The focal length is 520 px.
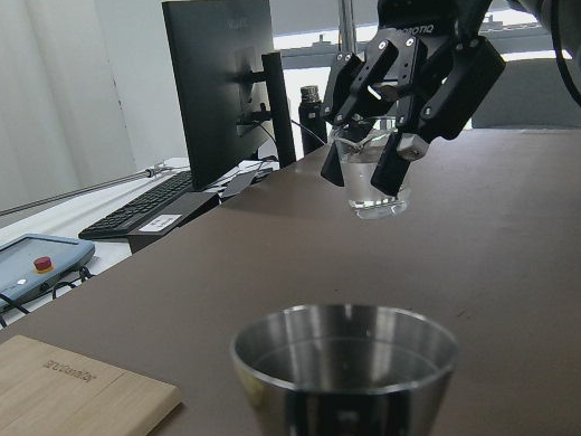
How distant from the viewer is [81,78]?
2.342 meters

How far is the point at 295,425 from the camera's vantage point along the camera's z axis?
0.528 ft

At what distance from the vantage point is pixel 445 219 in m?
0.763

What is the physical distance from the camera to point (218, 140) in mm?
1015

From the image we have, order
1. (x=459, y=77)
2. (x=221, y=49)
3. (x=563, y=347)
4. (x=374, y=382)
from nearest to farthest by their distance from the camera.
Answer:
(x=374, y=382)
(x=459, y=77)
(x=563, y=347)
(x=221, y=49)

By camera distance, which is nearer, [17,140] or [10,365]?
[10,365]

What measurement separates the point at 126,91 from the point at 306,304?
200.3cm

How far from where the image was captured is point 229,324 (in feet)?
1.870

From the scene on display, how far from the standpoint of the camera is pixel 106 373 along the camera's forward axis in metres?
0.486

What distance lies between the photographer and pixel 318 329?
25.1 cm

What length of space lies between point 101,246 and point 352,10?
800 millimetres

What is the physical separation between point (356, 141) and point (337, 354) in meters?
0.151

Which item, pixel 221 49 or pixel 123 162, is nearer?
pixel 221 49

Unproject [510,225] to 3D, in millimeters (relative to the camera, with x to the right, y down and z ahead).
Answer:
(305, 10, 718)

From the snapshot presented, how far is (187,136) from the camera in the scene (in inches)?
36.24

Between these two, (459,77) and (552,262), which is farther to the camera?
(552,262)

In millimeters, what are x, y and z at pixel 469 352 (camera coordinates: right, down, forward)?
(166, 125, 474)

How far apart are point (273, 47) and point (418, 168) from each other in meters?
0.526

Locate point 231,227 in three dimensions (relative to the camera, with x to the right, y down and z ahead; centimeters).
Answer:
(-9.5, 1.6, 84.1)

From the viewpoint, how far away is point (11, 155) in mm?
2617

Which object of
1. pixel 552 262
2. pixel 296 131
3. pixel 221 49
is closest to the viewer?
pixel 552 262

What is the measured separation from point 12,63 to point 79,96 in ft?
1.105

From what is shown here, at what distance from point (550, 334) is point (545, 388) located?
79 millimetres
